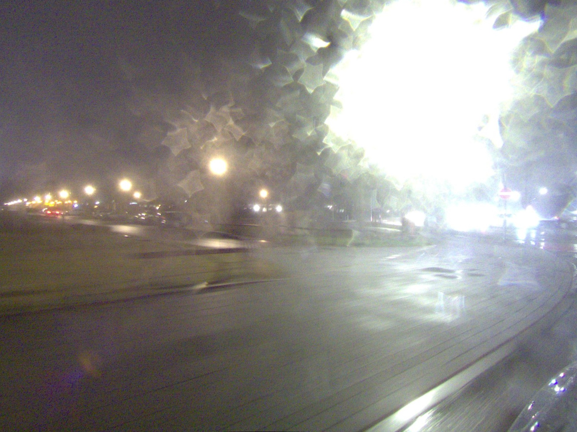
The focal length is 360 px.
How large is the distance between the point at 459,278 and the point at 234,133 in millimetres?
6003

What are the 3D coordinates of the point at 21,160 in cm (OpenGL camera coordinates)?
(-2562, 515, -3260)

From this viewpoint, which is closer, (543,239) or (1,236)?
(1,236)

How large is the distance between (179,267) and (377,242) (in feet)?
34.8

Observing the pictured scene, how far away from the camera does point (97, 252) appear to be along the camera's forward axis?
10.5 metres

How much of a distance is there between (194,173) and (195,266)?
43.1 metres

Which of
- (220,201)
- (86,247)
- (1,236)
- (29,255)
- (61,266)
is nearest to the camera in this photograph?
(61,266)

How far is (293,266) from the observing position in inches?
360

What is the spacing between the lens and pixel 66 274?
6.72 meters

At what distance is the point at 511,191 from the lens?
63.5 ft

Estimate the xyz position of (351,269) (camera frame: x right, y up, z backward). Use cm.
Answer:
(154, -127, -893)

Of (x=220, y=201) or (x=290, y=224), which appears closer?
(x=290, y=224)

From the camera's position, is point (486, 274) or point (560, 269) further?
point (560, 269)

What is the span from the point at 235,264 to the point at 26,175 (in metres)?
34.3

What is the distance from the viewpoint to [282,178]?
39911 millimetres

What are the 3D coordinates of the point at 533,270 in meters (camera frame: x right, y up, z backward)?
(6.20, -1.32, -9.52)

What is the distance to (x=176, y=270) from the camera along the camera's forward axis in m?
7.64

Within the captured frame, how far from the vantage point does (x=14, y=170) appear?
32039 millimetres

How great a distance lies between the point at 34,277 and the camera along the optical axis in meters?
6.30

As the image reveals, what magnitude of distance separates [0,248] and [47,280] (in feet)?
23.5

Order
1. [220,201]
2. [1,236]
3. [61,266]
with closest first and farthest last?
1. [61,266]
2. [1,236]
3. [220,201]

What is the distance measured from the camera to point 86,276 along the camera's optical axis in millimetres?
6553

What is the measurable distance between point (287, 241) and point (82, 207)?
73.4 metres
